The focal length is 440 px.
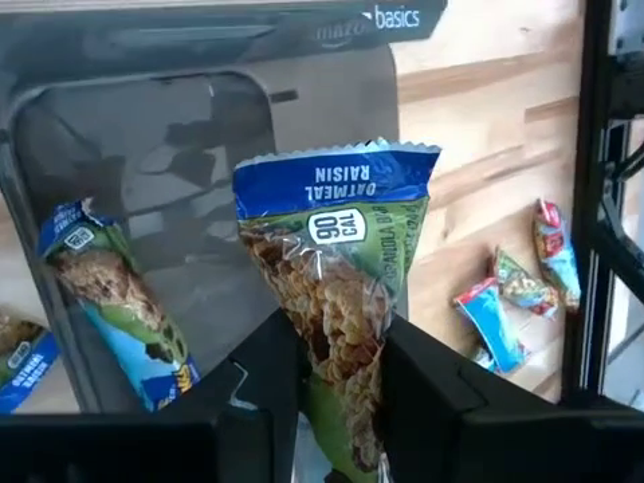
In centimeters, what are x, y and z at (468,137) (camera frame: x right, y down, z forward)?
(11.0, -7.9, 33.6)

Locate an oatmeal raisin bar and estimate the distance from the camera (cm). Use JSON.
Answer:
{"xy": [338, 269], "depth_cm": 8.3}

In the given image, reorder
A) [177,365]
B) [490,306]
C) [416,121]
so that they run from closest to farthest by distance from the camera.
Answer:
1. [177,365]
2. [416,121]
3. [490,306]

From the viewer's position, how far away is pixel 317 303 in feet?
0.271

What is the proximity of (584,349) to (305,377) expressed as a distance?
0.527 metres

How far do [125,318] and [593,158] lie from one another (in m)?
0.449

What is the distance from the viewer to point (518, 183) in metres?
0.392

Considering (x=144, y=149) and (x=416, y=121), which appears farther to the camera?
(x=416, y=121)

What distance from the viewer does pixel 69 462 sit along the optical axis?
34mm

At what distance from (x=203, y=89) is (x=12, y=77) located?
0.253 ft

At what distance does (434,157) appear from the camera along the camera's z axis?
0.279ft

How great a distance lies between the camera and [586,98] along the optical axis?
427mm

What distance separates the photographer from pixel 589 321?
502 millimetres

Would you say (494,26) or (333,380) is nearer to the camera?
(333,380)

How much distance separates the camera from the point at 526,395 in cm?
6.4

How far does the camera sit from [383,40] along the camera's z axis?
26.7 cm

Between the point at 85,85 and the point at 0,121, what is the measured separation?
0.114ft

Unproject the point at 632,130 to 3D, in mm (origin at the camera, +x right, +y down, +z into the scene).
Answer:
(311, -111, 455)
